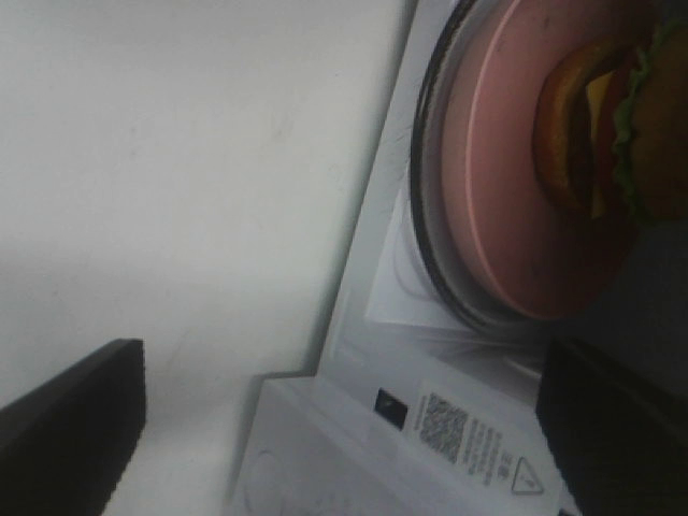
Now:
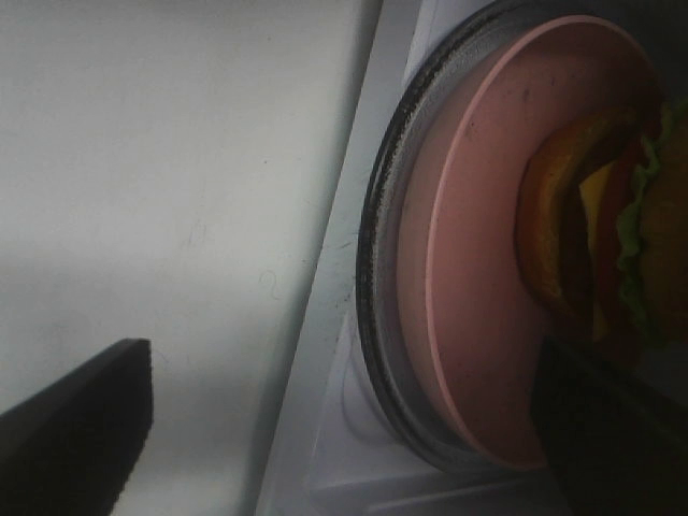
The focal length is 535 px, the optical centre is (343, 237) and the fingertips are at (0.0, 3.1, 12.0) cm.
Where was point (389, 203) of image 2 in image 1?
[436, 102]
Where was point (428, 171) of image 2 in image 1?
[470, 71]
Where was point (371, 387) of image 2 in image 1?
[417, 251]
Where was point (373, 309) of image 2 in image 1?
[421, 185]
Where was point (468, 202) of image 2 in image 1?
[496, 110]
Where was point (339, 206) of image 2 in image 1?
[394, 109]
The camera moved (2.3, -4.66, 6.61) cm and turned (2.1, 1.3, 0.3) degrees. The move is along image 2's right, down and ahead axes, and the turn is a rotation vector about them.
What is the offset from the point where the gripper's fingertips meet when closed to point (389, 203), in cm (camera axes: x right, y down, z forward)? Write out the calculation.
In image 1: (436, 102)
Lens distortion: small
With the camera's turn undone = (436, 102) rotated by (-2.1, -1.3, -0.3) degrees = (422, 123)
Disparity in y = 123 - 203 = -80 px
Pixels from centre = 123 - 237 = -114 px
Depth = (focal length · move down - pixels from centre · move ahead) / disparity = (535 · (-4.66) - (-114) · 6.61) / (-80) = (-2493.1 - (-753.54)) / (-80) = -1739.56 / (-80) = 21.7 cm
Right of the camera = (x - centre x) · depth / focal length = (389 - 343) · 21.7 / 535 = 1.9 cm
Down from the camera = (y - centre y) · depth / focal length = (203 - 237) · 21.7 / 535 = -1.4 cm
From the fingertips = (right, down, depth) - fingertips = (1.9, -1.4, 21.7) - (0.0, 3.1, 12.0) = (1.9, -4.5, 9.7) cm
Between the fingers? no
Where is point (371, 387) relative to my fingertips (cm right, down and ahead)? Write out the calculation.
In image 1: (417, 251)
Lens distortion: small
With the camera's turn undone = (417, 251) rotated by (-2.1, -1.3, -0.3) degrees = (405, 270)
Disparity in y = 270 - 387 = -117 px
Pixels from centre = 270 - 237 = 33 px
Depth = (focal length · move down - pixels from centre · move ahead) / disparity = (535 · (-4.66) - 33 · 6.61) / (-117) = (-2493.1 - 218.13) / (-117) = -2711.23 / (-117) = 23.2 cm
Right of the camera = (x - centre x) · depth / focal length = (371 - 343) · 23.2 / 535 = 1.2 cm
Down from the camera = (y - centre y) · depth / focal length = (387 - 237) · 23.2 / 535 = 6.5 cm
From the fingertips = (right, down, depth) - fingertips = (1.2, 6.5, 23.2) - (0.0, 3.1, 12.0) = (1.2, 3.4, 11.2) cm
Between the fingers? no
